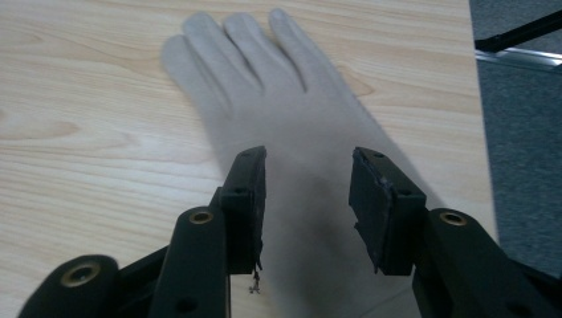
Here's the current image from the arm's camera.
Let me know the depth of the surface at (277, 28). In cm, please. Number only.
18.3

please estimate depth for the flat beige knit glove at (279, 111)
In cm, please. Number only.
15.7

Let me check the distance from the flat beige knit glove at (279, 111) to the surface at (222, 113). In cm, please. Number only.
3.2

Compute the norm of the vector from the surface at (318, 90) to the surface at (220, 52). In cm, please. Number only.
6.6

